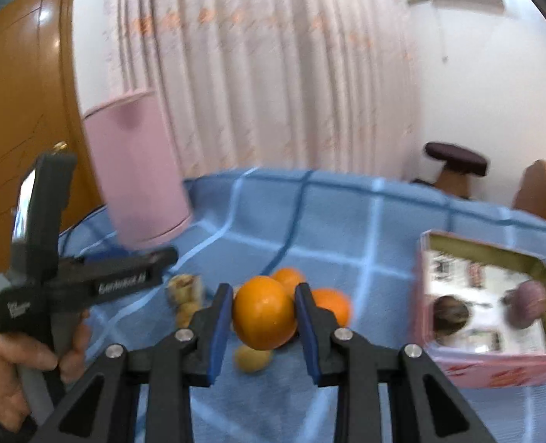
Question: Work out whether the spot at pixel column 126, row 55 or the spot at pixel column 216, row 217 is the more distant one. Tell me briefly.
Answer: Looks like the spot at pixel column 126, row 55.

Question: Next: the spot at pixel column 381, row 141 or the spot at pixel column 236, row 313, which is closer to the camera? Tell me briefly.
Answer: The spot at pixel column 236, row 313 is closest.

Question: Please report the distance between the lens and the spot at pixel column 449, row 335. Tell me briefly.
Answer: The spot at pixel column 449, row 335 sits about 5.5 inches away.

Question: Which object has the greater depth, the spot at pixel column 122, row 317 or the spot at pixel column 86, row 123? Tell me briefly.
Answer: I'd go with the spot at pixel column 86, row 123.

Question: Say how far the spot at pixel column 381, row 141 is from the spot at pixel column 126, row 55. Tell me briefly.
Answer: Somewhere around 69.5 inches.

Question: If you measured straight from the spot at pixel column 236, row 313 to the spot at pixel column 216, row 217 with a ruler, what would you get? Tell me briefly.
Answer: Best guess: 10.8 inches.

